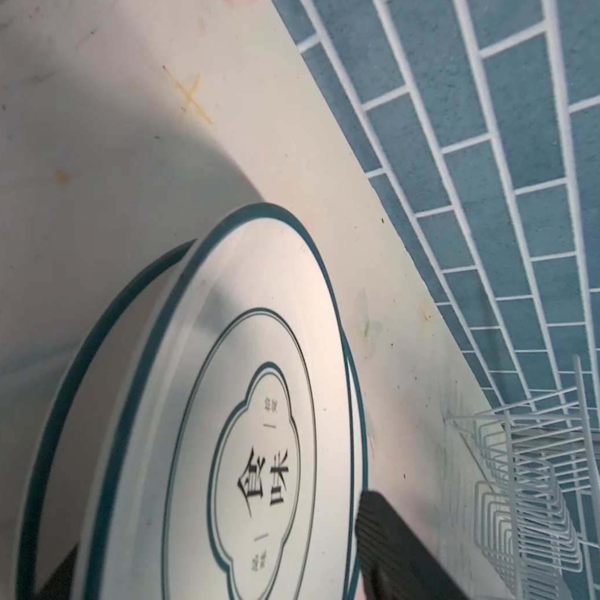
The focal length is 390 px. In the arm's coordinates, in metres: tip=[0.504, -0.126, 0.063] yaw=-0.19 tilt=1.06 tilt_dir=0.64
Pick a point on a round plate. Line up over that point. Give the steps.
Round plate: at (230, 480)
Going straight down, the gripper lands at: (119, 482)
Offset right in the picture ~ 0.030 m
Offset up in the picture ~ -0.001 m
Picture right, in the arm's axes = (cos(yaw), sin(yaw)) = (cos(-0.19), sin(-0.19)) = (0.982, -0.189)
Picture up, in the arm's axes = (-sin(yaw), cos(yaw)) = (0.189, 0.982)
Move = offset right * picture right + offset up * picture up = 0.030 * (0.982, -0.189) + (-0.001) * (0.189, 0.982) = (0.029, -0.007) m
Goal = tip + move = (0.504, -0.126) + (0.029, -0.007) = (0.533, -0.133) m
Distance to move = sqrt(0.029**2 + (-0.007)**2) = 0.030 m
Lined up before moving (within 0.02 m)? 0.030 >= 0.02, so no
